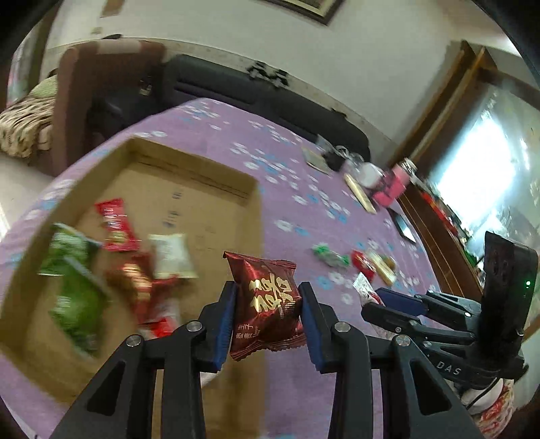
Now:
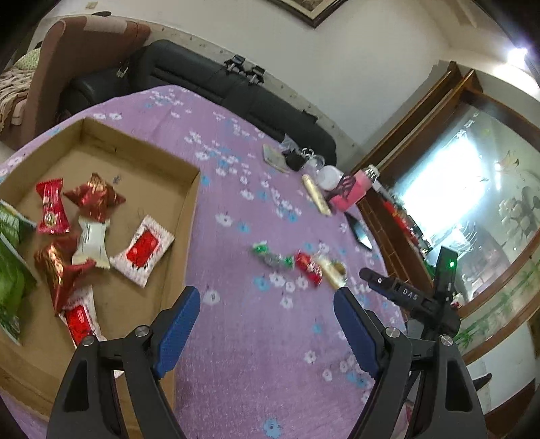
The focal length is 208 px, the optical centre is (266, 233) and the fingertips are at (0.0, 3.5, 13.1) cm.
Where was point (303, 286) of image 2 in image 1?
[359, 282]
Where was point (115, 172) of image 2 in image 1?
[172, 188]
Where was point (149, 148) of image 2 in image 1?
[204, 163]
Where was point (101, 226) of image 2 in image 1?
[178, 241]
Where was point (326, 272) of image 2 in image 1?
[378, 267]
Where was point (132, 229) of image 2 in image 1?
[202, 240]
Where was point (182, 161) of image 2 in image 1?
[239, 173]
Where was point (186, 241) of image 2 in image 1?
[260, 248]
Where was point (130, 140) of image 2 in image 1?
[183, 156]
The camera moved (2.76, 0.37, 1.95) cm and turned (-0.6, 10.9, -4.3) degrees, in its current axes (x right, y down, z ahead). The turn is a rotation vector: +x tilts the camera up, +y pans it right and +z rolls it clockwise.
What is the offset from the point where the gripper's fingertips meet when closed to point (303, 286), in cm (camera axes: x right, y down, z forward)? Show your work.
In image 1: (359, 282)
Lens distortion: small
Corrected for the turn = (359, 282) rotated by (0.6, -10.9, 4.3) degrees = (311, 282)
Parallax in x = 311 - 303 = 8 px, too small to triangulate
Depth: about 30.5 cm
Right of the camera: about 5.5 cm
Down from the camera: about 8.1 cm
From the fingertips = (right, down, depth) - fingertips = (5.5, 8.1, 30.5) - (0.0, 3.5, 13.1) = (5.5, 4.6, 17.4) cm
If I closed now, would that point be between the fingertips? no
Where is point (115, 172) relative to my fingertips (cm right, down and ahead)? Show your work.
In image 1: (172, 188)
Lens distortion: too large to triangulate
Depth: about 20.2 cm
Right of the camera: about -19.1 cm
Down from the camera: about -7.6 cm
From the fingertips = (right, down, depth) - fingertips = (-19.1, -7.6, 20.2) - (0.0, 3.5, 13.1) = (-19.1, -11.1, 7.1) cm
If I closed now, would that point be between the fingertips? no
